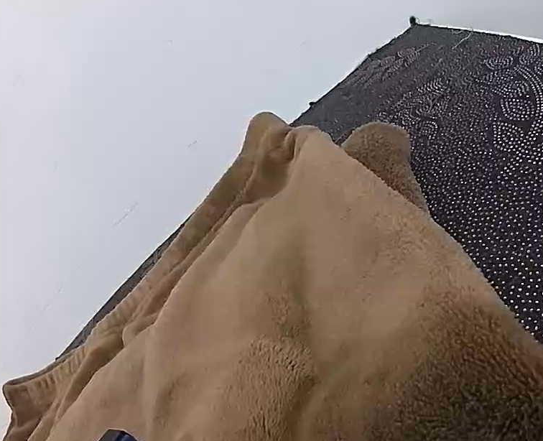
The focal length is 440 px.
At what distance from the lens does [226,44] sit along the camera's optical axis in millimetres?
493

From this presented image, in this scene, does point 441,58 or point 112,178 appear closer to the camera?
point 441,58

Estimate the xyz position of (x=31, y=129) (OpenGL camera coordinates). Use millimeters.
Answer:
(-299, 124, -493)

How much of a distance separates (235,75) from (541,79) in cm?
36.0

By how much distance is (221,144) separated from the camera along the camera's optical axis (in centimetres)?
53.8

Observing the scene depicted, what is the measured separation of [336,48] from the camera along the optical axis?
1.670 feet

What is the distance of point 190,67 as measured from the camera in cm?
49.8

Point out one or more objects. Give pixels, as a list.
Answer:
- garment [312, 374]

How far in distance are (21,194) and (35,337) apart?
0.235 meters

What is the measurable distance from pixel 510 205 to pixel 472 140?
69 mm

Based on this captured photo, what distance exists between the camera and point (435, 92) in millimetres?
304

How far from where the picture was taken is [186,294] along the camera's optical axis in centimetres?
21.7

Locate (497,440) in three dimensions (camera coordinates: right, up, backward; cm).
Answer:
(4.6, -4.4, -7.4)

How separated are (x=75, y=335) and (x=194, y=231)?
424mm

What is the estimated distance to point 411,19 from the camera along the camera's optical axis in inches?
19.61

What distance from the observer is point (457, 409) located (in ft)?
0.264

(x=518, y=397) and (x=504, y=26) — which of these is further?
(x=504, y=26)

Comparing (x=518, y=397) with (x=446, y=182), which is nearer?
(x=518, y=397)
